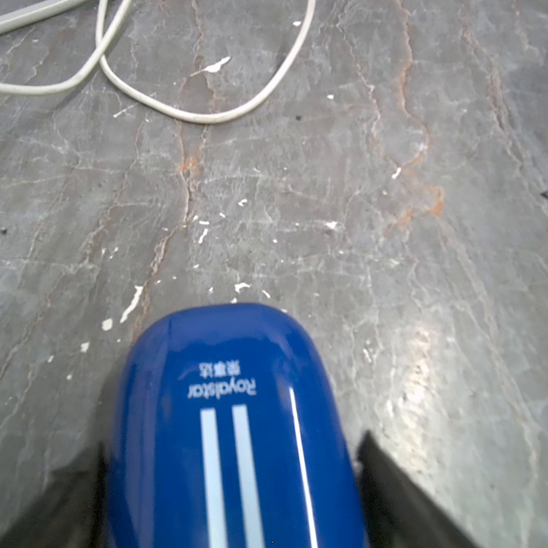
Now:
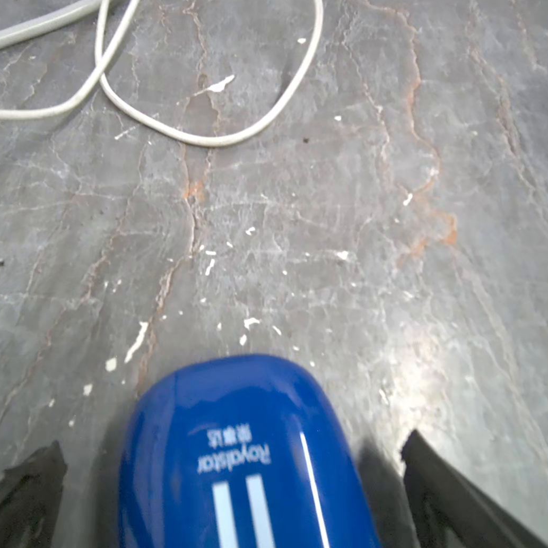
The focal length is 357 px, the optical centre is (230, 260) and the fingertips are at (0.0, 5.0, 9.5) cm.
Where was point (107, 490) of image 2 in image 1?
[103, 434]
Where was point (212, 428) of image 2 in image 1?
[204, 362]
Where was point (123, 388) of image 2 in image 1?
[119, 345]
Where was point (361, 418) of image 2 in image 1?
[344, 374]
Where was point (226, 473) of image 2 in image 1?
[214, 401]
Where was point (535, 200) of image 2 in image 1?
[521, 173]
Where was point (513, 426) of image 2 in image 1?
[492, 383]
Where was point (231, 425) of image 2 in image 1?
[222, 360]
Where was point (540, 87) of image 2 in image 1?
[531, 67]
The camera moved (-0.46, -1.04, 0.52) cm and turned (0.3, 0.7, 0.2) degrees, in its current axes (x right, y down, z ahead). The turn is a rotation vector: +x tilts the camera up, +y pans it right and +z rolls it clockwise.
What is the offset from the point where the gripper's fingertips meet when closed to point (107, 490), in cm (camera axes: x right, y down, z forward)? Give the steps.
Same point in image 1: (103, 434)
Lens distortion: small
Corrected for the turn = (103, 434) rotated by (-0.3, -0.7, -0.2) degrees = (98, 438)
Shift in y = 438 - 490 = -52 px
Pixels from centre = 438 - 260 = 178 px
Depth = (focal length * move down - pixels from centre * move ahead) / shift = (357 * (-1.04) - 178 * 0.52) / (-52) = (-371.28 - 92.56) / (-52) = -463.84 / (-52) = 8.9 cm
Right of the camera ~ -3.1 cm
Down from the camera ~ 5.4 cm
Offset = (right, down, depth) - fingertips = (-3.1, 5.4, 8.9) - (0.0, 5.0, 9.5) = (-3.1, 0.4, -0.6) cm
Would the fingertips close on that exact spot? maybe
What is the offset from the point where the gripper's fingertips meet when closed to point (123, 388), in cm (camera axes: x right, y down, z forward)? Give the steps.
Same point in image 1: (119, 345)
Lens distortion: small
Corrected for the turn = (119, 345) rotated by (-0.3, -0.7, -0.2) degrees = (114, 348)
Shift in y = 348 - 388 = -40 px
Pixels from centre = 348 - 260 = 88 px
Depth = (focal length * move down - pixels from centre * move ahead) / shift = (357 * (-1.04) - 88 * 0.52) / (-40) = (-371.28 - 45.76) / (-40) = -417.04 / (-40) = 10.4 cm
Right of the camera ~ -3.1 cm
Down from the camera ~ 3.5 cm
Offset = (right, down, depth) - fingertips = (-3.1, 3.5, 10.4) - (0.0, 5.0, 9.5) = (-3.1, -1.5, 0.9) cm
Would the fingertips close on that exact spot? maybe
